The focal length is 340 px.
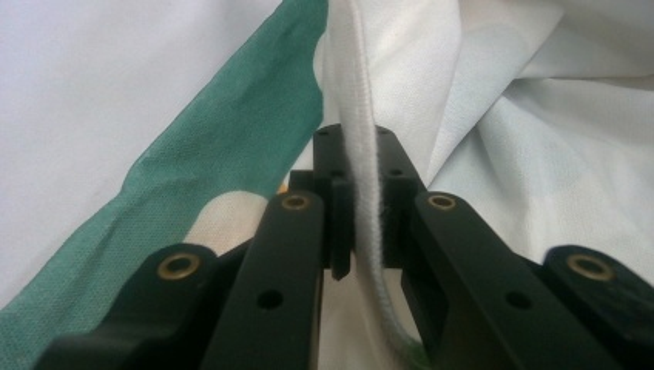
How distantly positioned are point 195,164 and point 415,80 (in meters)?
0.094

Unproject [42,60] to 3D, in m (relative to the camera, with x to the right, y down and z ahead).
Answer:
(-0.130, -0.057, 0.152)

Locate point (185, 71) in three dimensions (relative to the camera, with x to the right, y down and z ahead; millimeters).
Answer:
(-71, -57, 167)

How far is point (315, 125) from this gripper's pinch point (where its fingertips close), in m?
0.059

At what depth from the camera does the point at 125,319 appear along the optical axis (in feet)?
0.172

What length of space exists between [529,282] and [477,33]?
0.156 meters

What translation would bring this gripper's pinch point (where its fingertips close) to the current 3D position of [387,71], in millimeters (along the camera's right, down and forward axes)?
(20, -42, 30)

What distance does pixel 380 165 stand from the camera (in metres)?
0.092

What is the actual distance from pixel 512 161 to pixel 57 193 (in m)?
0.197

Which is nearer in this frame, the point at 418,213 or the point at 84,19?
the point at 418,213

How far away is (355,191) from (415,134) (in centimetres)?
5.5

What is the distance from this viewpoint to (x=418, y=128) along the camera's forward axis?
13.4 centimetres

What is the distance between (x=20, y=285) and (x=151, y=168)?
6.2 cm

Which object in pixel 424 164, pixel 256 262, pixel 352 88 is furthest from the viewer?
pixel 424 164

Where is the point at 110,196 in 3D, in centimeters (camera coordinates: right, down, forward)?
(-8.8, 0.5, 13.6)

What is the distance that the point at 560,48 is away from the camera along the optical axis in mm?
180

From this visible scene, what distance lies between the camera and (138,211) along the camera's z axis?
11.0 centimetres

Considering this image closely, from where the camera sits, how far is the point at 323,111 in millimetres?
163

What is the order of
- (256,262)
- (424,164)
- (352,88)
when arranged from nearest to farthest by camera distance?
(256,262), (352,88), (424,164)

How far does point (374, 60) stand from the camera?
140mm

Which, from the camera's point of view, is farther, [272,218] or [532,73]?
[532,73]

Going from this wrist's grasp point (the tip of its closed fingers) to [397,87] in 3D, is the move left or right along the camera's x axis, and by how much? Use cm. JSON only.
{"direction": "right", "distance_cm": 2.4}

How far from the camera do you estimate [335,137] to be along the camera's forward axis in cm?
11.0

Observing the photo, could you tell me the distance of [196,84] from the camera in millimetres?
166

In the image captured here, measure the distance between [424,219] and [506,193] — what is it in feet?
0.343

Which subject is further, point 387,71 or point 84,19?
point 84,19

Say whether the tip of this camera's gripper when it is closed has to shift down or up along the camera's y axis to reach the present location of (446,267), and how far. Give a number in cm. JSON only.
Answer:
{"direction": "down", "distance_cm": 2.0}
